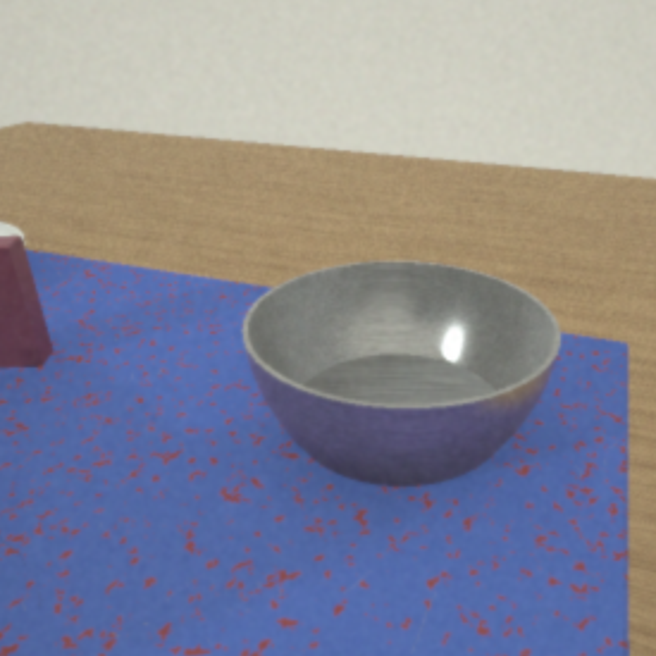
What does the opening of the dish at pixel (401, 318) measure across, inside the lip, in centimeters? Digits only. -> 12
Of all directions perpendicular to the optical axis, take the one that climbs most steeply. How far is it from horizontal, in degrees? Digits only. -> 62
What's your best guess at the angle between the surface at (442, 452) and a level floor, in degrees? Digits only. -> 71
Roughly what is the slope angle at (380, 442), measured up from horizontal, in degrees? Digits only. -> 75
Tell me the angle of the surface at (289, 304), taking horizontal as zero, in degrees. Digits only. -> 81
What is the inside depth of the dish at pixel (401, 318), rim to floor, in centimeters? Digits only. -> 4
